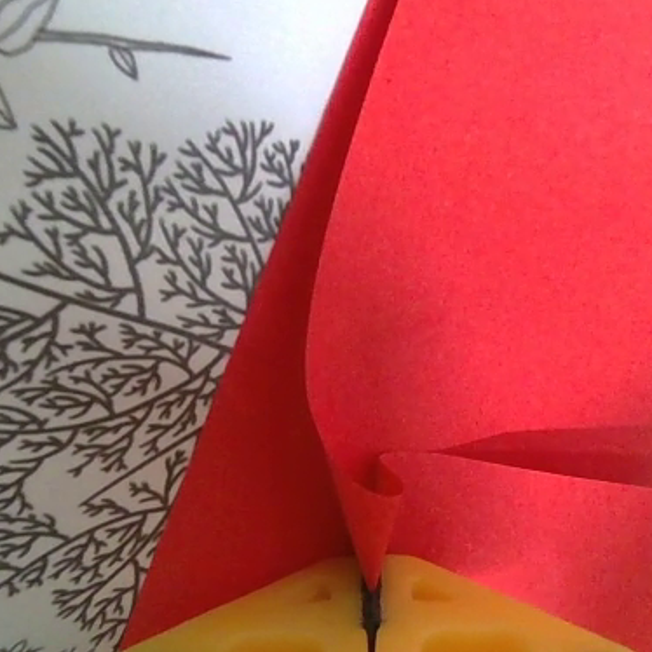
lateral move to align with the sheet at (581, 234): Right: 3 centimetres
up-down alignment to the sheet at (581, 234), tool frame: Up: 5 centimetres
